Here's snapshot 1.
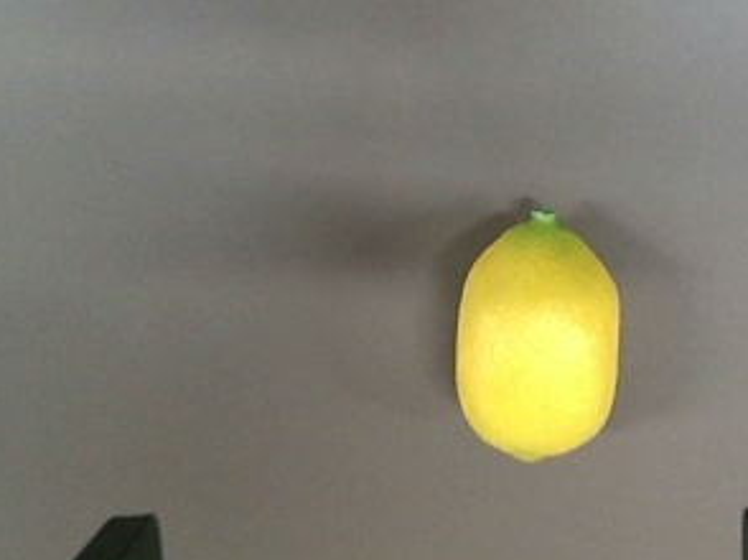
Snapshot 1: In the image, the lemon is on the right.
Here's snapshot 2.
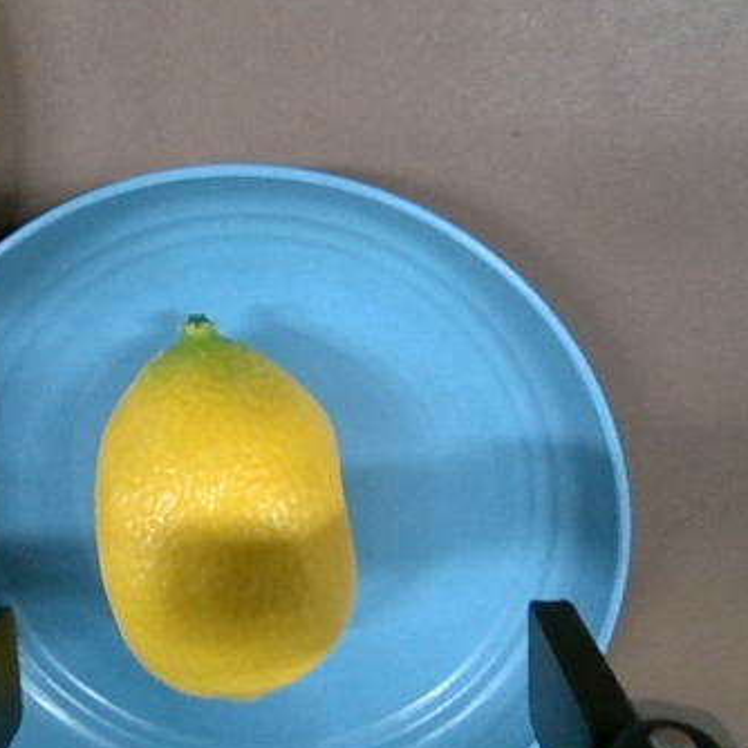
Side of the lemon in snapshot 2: left.
